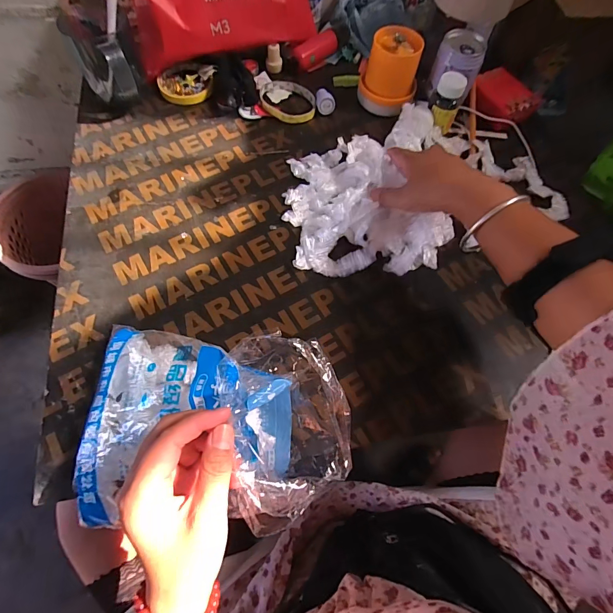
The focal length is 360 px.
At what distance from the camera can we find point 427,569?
367mm

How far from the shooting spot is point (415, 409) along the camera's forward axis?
1.226 ft

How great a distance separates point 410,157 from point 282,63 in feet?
1.086

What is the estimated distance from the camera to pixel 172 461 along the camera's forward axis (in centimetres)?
24.2

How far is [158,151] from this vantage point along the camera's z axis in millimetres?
503

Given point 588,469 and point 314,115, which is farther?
point 314,115

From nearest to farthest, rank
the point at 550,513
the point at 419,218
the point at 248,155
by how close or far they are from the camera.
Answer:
the point at 550,513 → the point at 419,218 → the point at 248,155

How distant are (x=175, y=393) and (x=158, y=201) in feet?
0.928

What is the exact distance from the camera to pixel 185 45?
1.687 feet

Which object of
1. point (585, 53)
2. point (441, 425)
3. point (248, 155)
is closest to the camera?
point (441, 425)

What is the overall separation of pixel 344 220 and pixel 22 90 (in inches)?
27.81

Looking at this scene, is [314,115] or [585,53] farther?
[585,53]

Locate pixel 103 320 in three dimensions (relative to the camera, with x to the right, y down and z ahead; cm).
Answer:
(-22.6, 1.5, 40.1)

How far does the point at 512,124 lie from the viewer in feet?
1.736

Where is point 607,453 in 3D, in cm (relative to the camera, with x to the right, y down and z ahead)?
(19.2, 9.4, 23.0)

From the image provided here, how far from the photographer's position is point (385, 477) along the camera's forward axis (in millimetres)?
830

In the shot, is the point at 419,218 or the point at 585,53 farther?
the point at 585,53

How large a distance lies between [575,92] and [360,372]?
0.825 metres

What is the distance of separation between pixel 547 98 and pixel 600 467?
697 millimetres

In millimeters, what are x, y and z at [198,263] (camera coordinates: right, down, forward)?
(-130, -52, 434)

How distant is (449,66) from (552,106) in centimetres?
30.9

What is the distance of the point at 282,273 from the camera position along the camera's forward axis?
433 millimetres

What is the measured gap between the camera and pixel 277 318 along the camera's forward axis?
16.12 inches
